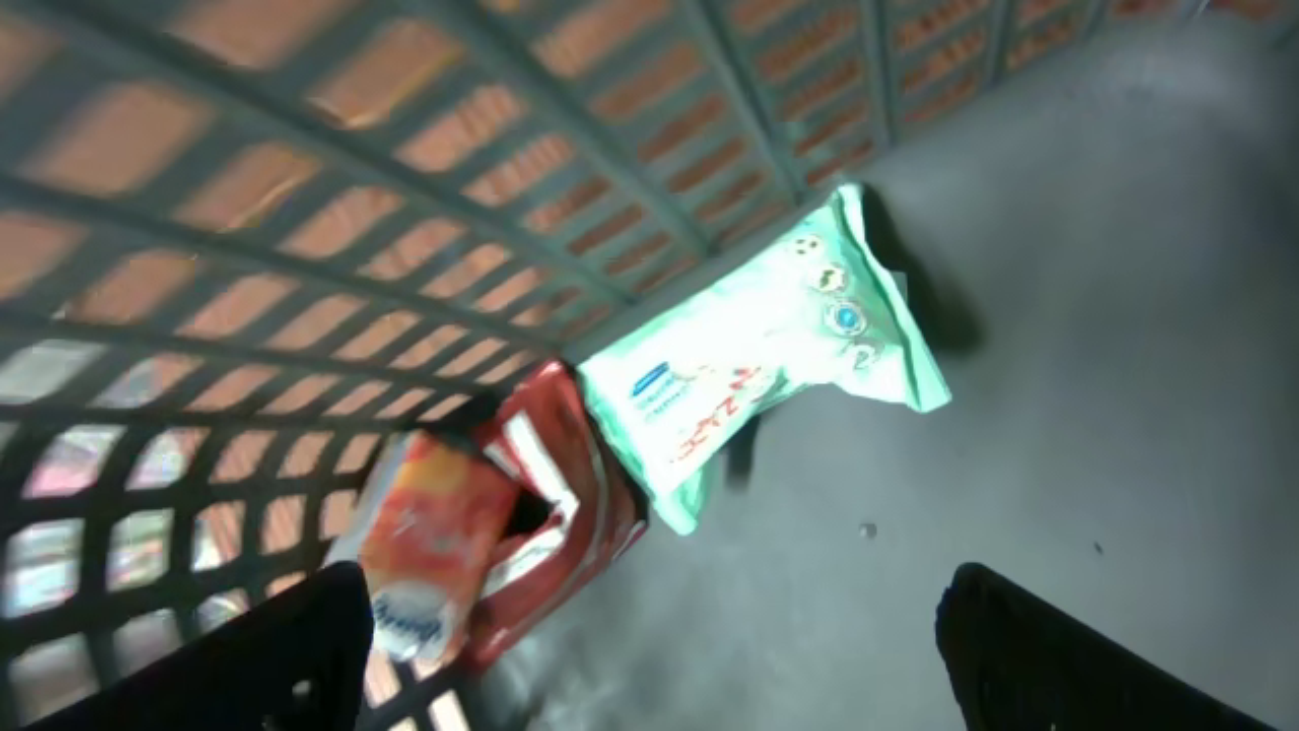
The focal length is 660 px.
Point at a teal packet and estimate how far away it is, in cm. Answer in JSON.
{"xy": [800, 323], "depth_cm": 21.8}
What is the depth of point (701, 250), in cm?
23.8
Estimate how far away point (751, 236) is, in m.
0.245
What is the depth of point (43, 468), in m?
0.166
